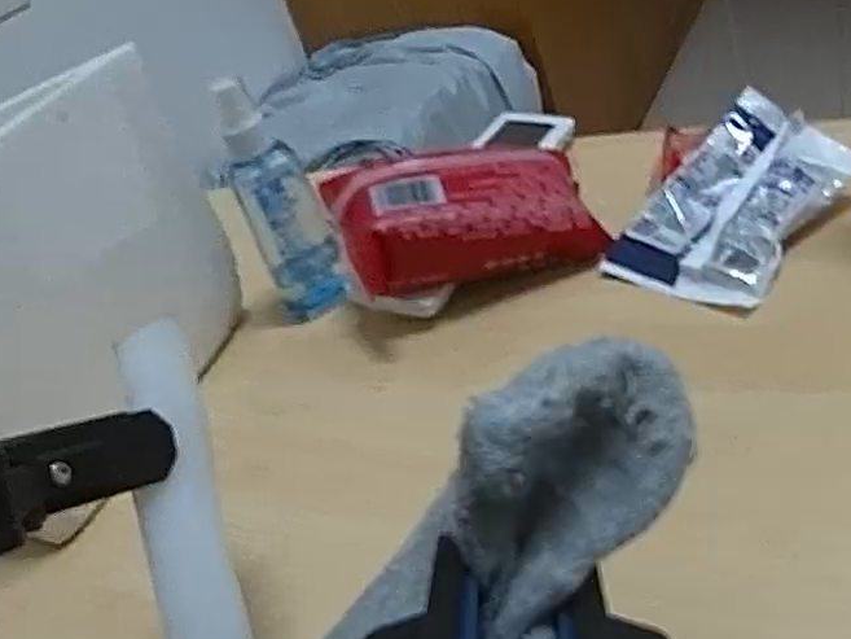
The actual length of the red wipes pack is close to eleven centimetres.
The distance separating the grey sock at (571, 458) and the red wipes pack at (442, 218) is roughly twenty-four centimetres.
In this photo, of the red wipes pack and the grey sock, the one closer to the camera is the grey sock.
